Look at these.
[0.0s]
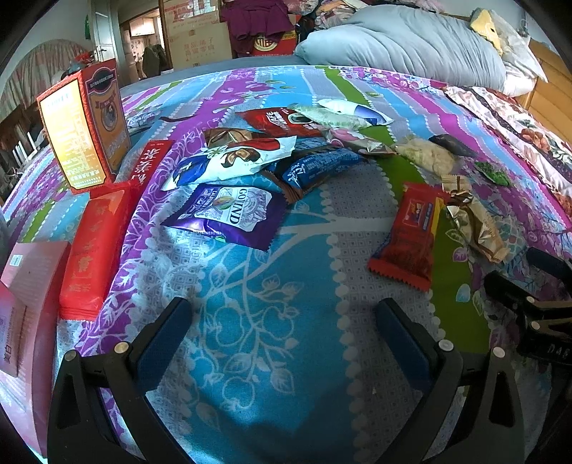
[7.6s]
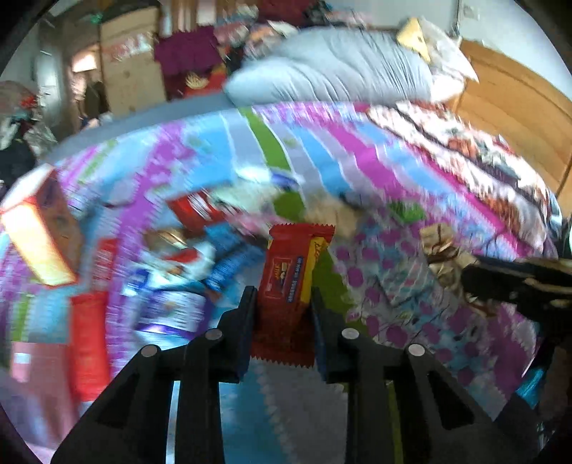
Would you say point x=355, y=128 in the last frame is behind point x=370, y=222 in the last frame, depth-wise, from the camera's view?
yes

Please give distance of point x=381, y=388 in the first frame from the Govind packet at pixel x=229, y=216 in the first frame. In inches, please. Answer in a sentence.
A string stretched from point x=381, y=388 in the first frame to the Govind packet at pixel x=229, y=216 in the first frame would measure 4.8 inches.

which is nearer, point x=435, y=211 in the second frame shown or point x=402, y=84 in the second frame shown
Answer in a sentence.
In the depth comparison of point x=435, y=211 in the second frame shown and point x=402, y=84 in the second frame shown, the closer one is point x=435, y=211 in the second frame shown.

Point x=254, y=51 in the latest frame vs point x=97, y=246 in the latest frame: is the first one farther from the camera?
yes

